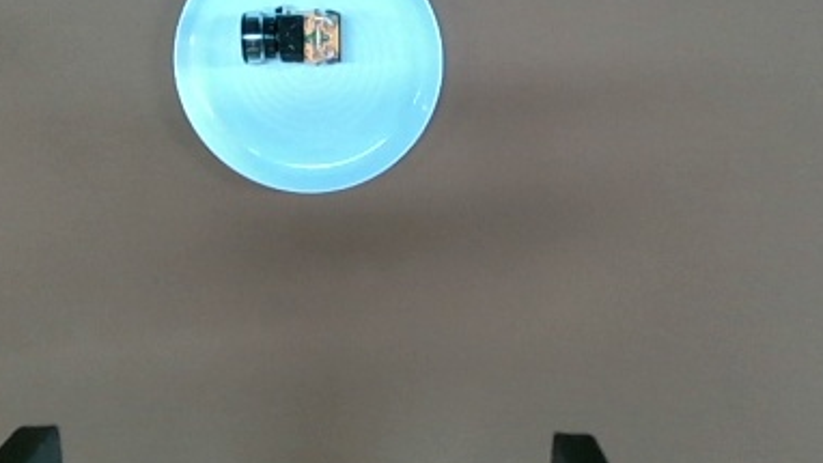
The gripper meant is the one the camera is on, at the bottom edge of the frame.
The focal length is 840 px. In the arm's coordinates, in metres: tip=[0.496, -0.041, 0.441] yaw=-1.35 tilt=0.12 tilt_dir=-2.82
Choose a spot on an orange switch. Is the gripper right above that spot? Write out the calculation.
Orange switch: at (294, 35)
Going straight down, the gripper lands at: (340, 90)
Error right in the image ≈ -0.030 m
Error up in the image ≈ 0.043 m
Image right, in the arm's axes = (cos(yaw), sin(yaw)) = (cos(-1.35), sin(-1.35)) = (0.219, -0.976)
Image up, in the arm's axes = (-sin(yaw), cos(yaw)) = (0.976, 0.219)
Move = error right · image right + error up · image up = -0.030 · (0.219, -0.976) + 0.043 · (0.976, 0.219) = (0.035, 0.039) m
Target = tip + move = (0.496, -0.041) + (0.035, 0.039) = (0.531, -0.002) m
Length of the move = √(0.035² + 0.039²) = 0.052 m
Lined up (within 0.02 m)? 0.052 ≥ 0.02, so no
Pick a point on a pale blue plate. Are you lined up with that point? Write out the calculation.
Pale blue plate: at (319, 136)
Going straight down, the gripper lands at: (340, 90)
Error right in the image ≈ -0.016 m
Error up in the image ≈ -0.033 m
Image right, in the arm's axes = (cos(yaw), sin(yaw)) = (cos(-1.35), sin(-1.35)) = (0.219, -0.976)
Image up, in the arm's axes = (-sin(yaw), cos(yaw)) = (0.976, 0.219)
Move = error right · image right + error up · image up = -0.016 · (0.219, -0.976) + (-0.033) · (0.976, 0.219) = (-0.036, 0.008) m
Target = tip + move = (0.496, -0.041) + (-0.036, 0.008) = (0.460, -0.033) m
Length of the move = √((-0.036)² + 0.008²) = 0.037 m
Lined up (within 0.02 m)? 0.037 ≥ 0.02, so no
